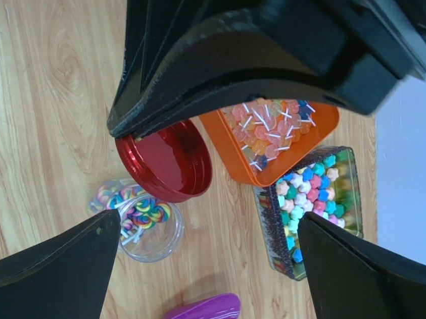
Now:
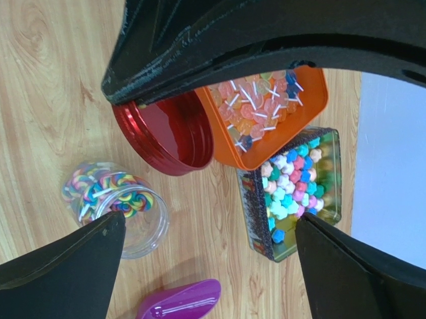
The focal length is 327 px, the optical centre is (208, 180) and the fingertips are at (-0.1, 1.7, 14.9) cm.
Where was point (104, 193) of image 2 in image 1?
[124, 203]
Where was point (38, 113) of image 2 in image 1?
[68, 136]
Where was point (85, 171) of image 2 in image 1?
[109, 186]
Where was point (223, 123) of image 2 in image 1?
[237, 144]
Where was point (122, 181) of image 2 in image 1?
[141, 193]
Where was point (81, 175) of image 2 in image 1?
[105, 190]
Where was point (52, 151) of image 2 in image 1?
[80, 170]
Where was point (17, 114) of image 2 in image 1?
[51, 137]
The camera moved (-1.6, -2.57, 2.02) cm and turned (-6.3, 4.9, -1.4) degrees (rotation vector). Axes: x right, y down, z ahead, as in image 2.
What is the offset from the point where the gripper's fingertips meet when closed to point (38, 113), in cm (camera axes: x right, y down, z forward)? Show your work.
Match in image 1: (68, 136)
Lens distortion: small
With the camera's turn undone = (68, 136) rotated by (6.3, -4.9, 1.4) degrees = (32, 92)
Disparity in y = 92 − 113 = -21 px
Pixels from centre = 92 − 180 = -88 px
Depth = (focal length × move down − pixels from centre × move ahead) / disparity = (327 × (-2.57) − (-88) × 2.02) / (-21) = (-840.39 − (-177.76)) / (-21) = -662.63 / (-21) = 31.6 cm
Right of the camera ≈ -16.7 cm
Down from the camera ≈ -6.5 cm
Offset = (right, down, depth) − fingertips = (-16.7, -6.5, 31.6) − (-0.1, 1.7, 14.9) = (-16.6, -8.2, 16.7) cm
Between the fingers? no
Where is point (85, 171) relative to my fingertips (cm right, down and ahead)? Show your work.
Match in image 1: (109, 186)
Lens distortion: small
With the camera's turn undone = (109, 186) rotated by (6.3, -4.9, 1.4) degrees = (77, 147)
Disparity in y = 147 − 171 = -24 px
Pixels from centre = 147 − 180 = -33 px
Depth = (focal length × move down − pixels from centre × move ahead) / disparity = (327 × (-2.57) − (-33) × 2.02) / (-24) = (-840.39 − (-66.66)) / (-24) = -773.73 / (-24) = 32.2 cm
Right of the camera = (x − centre x) × depth / focal length = (85 − 208) × 32.2 / 327 = -12.1 cm
Down from the camera = (y − centre y) × depth / focal length = (171 − 180) × 32.2 / 327 = -0.9 cm
Offset = (right, down, depth) − fingertips = (-12.1, -0.9, 32.2) − (-0.1, 1.7, 14.9) = (-12.0, -2.6, 17.3) cm
Between the fingers? no
